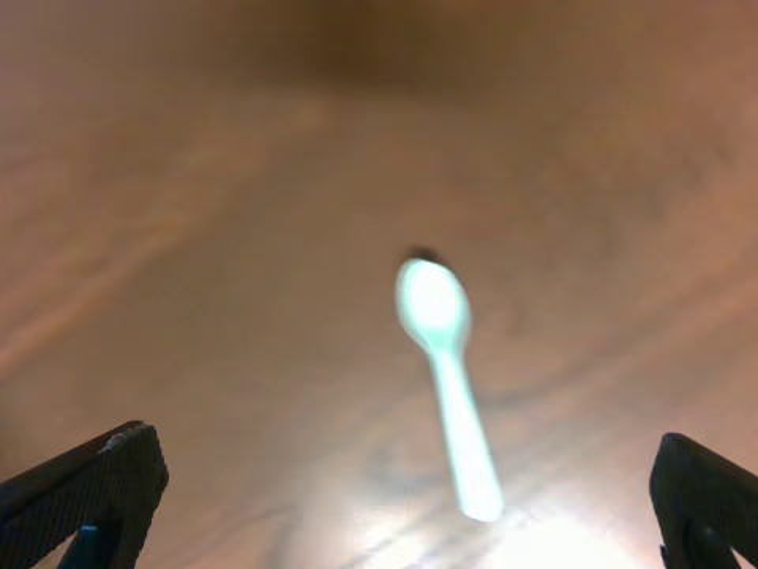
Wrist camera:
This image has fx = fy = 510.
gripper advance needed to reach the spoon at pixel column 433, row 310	20.2 cm
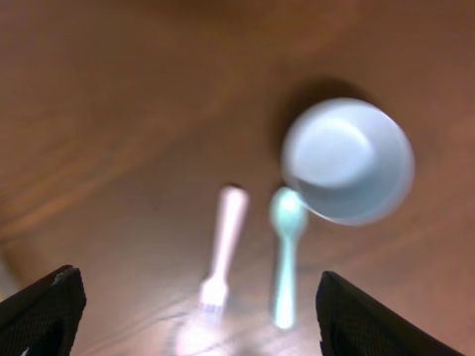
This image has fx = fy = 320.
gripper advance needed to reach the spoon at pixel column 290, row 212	24.1 cm
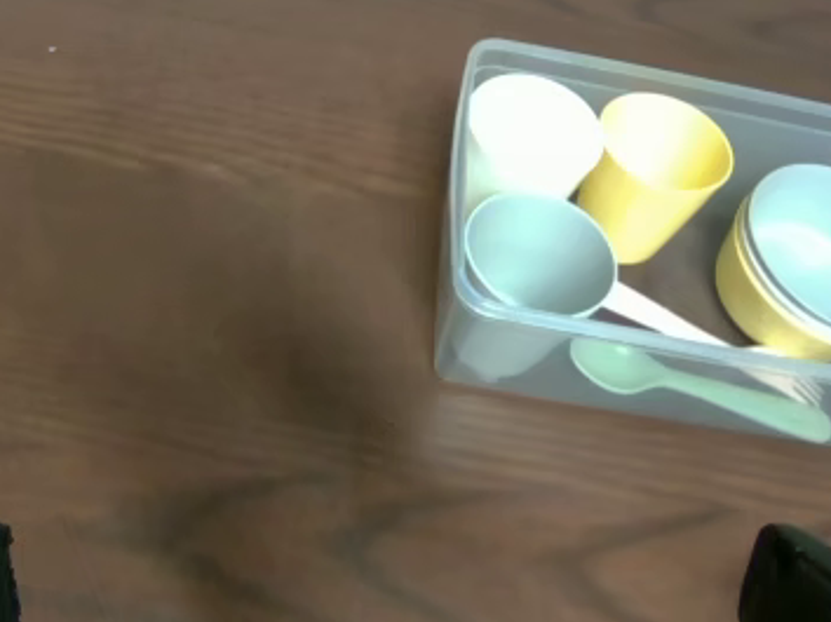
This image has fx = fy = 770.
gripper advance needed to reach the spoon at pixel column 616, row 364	25.0 cm
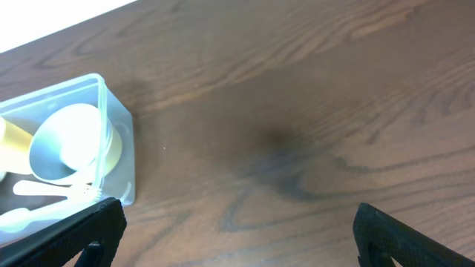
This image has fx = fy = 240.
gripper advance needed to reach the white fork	23.6 cm
